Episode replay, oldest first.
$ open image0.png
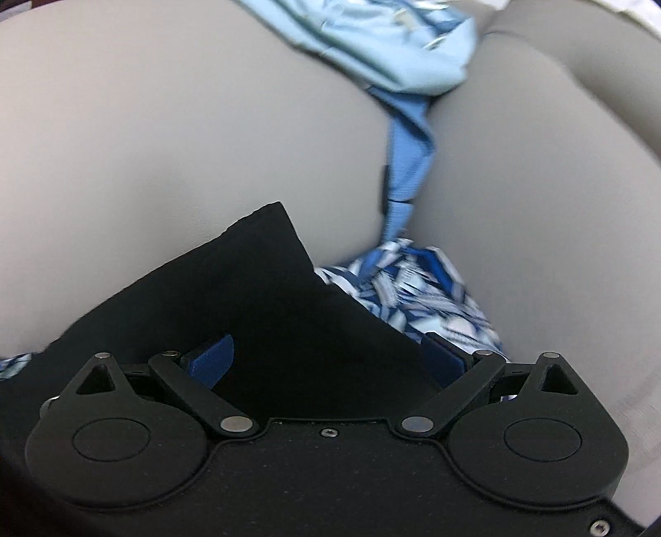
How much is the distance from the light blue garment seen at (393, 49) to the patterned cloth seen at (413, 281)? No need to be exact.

17 centimetres

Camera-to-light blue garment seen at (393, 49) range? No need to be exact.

18 centimetres

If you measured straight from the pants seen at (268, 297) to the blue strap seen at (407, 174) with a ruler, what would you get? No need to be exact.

14 centimetres

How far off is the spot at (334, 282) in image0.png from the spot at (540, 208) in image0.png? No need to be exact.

15 centimetres

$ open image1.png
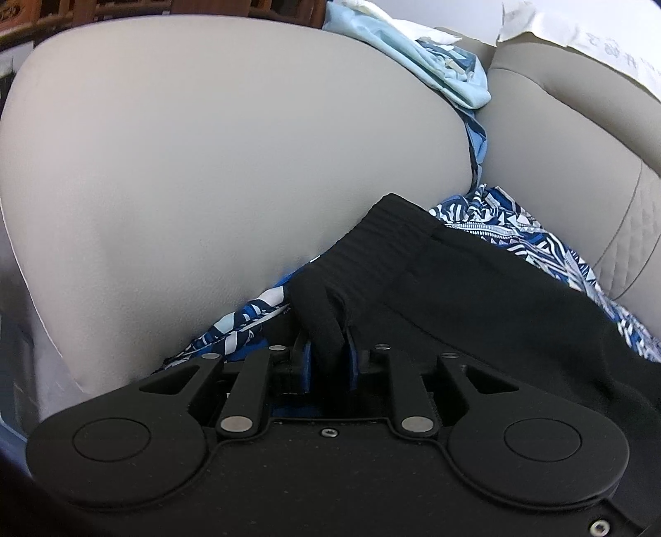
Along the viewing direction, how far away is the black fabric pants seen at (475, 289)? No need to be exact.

18 centimetres

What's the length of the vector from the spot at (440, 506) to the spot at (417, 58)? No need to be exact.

47 centimetres

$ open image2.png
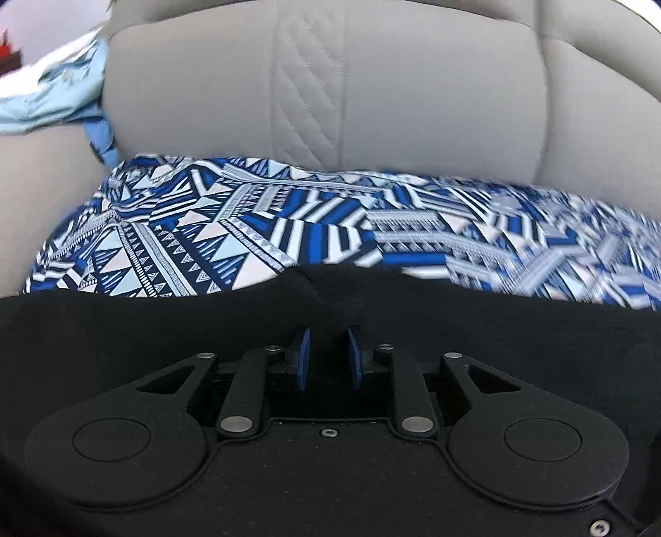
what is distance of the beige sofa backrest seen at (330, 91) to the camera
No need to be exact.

31 centimetres

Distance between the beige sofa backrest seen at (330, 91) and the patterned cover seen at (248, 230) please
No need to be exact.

19 centimetres

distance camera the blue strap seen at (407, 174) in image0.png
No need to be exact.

22 centimetres

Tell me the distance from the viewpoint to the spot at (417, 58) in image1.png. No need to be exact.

35 centimetres

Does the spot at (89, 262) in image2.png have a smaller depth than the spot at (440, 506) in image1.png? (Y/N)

N

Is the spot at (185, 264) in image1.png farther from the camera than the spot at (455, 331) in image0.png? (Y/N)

N

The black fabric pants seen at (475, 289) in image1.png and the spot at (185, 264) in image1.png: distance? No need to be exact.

17 centimetres

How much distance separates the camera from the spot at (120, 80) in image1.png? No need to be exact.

12 centimetres

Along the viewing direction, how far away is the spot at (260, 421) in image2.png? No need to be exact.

6 centimetres

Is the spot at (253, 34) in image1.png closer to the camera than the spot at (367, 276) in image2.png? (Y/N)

N

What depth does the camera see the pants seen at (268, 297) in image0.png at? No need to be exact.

16 centimetres

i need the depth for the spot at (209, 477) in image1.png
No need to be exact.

4 centimetres

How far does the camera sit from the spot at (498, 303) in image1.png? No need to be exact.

17 centimetres

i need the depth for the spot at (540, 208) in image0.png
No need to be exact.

18 centimetres

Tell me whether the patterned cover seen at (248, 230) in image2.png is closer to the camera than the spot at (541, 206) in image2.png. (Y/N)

Y

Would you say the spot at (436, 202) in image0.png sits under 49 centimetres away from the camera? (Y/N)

Y

